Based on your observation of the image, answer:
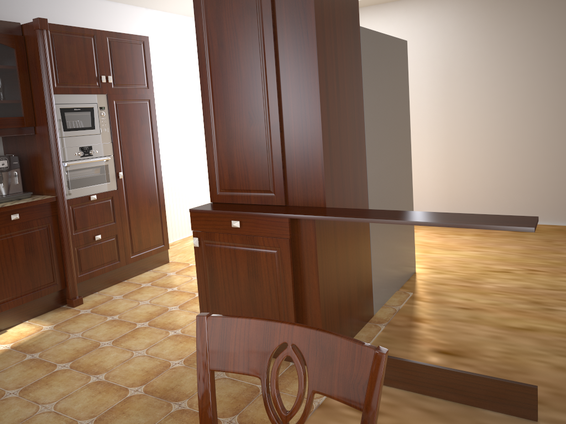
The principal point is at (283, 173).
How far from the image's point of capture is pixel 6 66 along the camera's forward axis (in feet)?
10.8

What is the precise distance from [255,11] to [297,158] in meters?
0.77

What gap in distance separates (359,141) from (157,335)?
168cm

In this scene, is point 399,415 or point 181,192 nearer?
point 399,415

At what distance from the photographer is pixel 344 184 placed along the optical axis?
8.66 feet

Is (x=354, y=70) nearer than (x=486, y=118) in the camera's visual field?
Yes

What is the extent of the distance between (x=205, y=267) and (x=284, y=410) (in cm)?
196

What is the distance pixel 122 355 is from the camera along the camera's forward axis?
2.73m

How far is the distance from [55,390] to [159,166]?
223cm

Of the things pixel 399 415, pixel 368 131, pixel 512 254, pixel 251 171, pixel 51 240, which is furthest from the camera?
pixel 512 254

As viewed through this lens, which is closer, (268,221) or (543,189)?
(268,221)

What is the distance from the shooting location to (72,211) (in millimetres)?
3605

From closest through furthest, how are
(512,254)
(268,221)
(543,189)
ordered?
(268,221), (512,254), (543,189)

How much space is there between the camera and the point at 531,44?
4822 mm

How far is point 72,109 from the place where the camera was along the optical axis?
3.60 m

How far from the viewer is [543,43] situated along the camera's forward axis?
477 cm

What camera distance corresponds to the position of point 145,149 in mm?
4194

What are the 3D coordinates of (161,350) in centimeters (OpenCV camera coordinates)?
(-68, 100, 276)

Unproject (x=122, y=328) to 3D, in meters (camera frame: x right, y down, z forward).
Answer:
(-1.01, 0.99, 3.09)

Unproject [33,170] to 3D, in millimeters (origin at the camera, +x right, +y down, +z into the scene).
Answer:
(-1818, -19, 3567)

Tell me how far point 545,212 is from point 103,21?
471 cm

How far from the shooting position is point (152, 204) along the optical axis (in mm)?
4267

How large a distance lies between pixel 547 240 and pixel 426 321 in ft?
6.92
